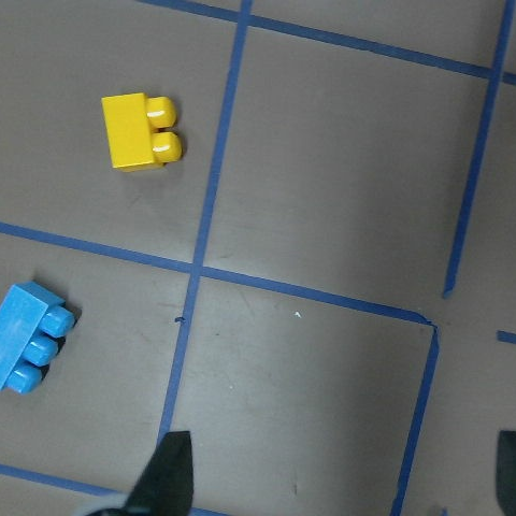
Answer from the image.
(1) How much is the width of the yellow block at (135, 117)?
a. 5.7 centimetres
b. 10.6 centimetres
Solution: a
